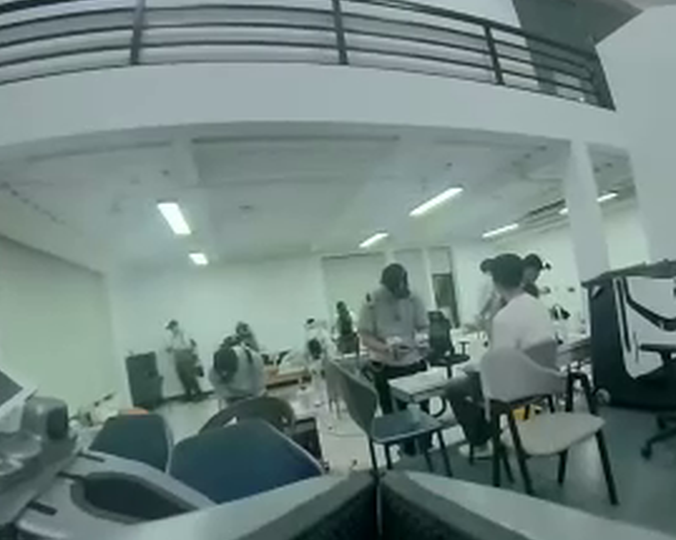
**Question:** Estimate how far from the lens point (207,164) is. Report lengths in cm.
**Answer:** 357

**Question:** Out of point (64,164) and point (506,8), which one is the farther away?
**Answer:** point (506,8)

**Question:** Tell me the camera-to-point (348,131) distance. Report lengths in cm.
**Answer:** 277

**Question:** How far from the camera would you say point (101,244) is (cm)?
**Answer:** 522

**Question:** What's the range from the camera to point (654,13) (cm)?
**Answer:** 285

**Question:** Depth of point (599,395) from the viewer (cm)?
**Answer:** 271

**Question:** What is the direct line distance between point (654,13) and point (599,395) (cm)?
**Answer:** 407

